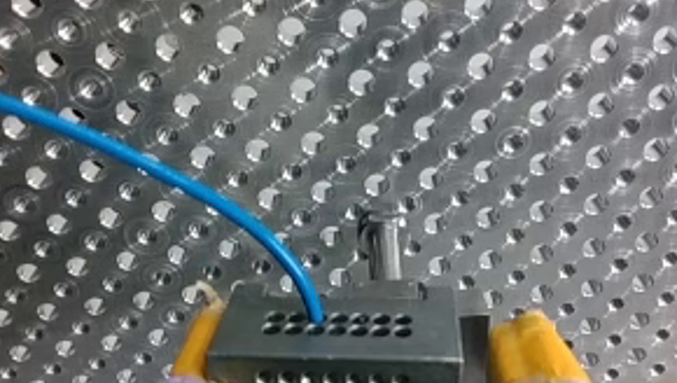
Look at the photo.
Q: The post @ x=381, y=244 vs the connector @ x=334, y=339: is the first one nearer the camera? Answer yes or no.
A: No.
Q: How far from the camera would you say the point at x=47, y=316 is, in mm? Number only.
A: 293
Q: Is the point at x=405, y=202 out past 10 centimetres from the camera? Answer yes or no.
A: Yes.
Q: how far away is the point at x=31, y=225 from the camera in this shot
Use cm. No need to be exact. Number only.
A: 27
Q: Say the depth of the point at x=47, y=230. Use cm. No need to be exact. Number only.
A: 27
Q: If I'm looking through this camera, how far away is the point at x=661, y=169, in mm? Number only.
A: 253
